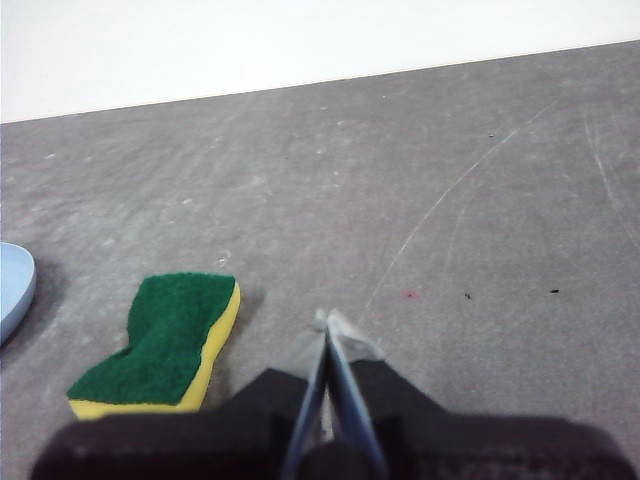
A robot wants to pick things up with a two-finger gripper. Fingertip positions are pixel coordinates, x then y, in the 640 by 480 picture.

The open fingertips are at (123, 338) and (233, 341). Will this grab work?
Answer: Yes

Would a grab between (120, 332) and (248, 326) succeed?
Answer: Yes

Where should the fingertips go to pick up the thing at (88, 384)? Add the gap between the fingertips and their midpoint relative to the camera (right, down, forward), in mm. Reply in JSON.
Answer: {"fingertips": [[118, 341], [238, 338]], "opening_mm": 80, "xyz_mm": [-93, 62, 277]}

